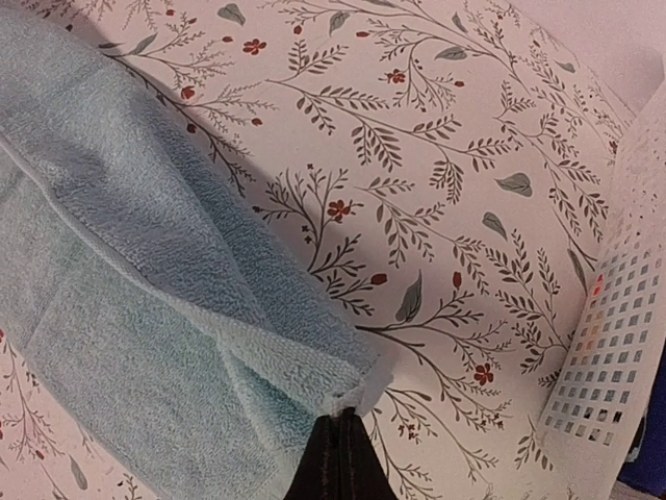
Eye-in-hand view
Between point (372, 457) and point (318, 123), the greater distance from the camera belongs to point (318, 123).
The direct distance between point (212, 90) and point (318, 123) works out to 8.0 cm.
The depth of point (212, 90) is 22.0 cm.
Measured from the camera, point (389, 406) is 19.2 cm away.
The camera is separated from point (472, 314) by 20.8 cm.
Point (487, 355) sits 20.4 cm from the camera.
